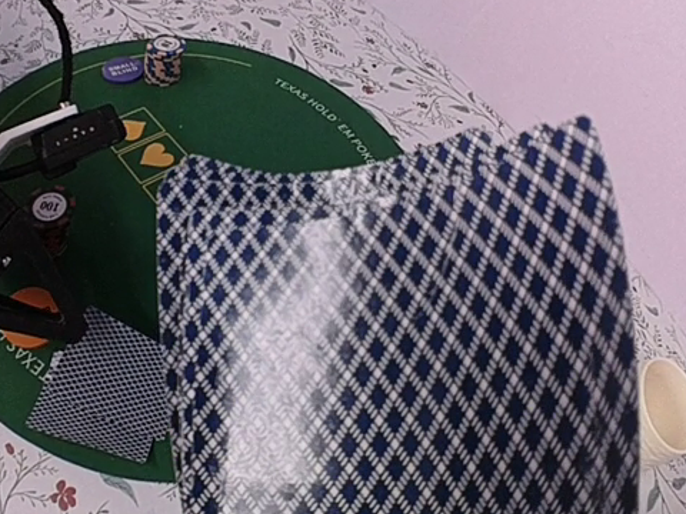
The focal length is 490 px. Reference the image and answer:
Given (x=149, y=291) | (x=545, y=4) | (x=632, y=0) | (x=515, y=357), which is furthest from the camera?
(x=545, y=4)

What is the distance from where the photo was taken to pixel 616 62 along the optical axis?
484mm

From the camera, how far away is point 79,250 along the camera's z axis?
13.49 inches

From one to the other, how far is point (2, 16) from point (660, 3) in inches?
31.38

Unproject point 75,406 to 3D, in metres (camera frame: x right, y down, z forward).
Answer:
(-0.179, 0.099, 0.280)

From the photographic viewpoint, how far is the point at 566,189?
56 millimetres

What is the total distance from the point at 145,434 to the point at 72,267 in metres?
0.14

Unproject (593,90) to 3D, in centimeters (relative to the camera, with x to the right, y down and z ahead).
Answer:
(31.0, -20.6, 52.2)

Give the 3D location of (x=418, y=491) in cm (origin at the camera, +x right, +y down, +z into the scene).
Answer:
(0.9, 2.9, 5.4)

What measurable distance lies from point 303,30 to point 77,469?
582 mm

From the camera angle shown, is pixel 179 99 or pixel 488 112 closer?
pixel 179 99

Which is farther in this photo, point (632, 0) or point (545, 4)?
point (545, 4)

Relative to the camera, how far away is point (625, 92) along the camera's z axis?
0.49 metres

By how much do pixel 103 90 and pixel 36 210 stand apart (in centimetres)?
20.4

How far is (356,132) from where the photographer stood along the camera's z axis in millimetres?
518

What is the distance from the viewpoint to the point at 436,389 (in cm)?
5.9

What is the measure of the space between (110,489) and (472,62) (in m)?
0.66

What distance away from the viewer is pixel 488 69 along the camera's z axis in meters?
0.62

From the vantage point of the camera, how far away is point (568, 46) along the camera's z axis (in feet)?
1.71

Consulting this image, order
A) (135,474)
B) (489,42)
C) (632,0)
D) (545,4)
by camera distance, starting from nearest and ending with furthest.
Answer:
(135,474) < (632,0) < (545,4) < (489,42)

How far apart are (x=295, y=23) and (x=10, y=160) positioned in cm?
42.2

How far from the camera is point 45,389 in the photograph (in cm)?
27.8
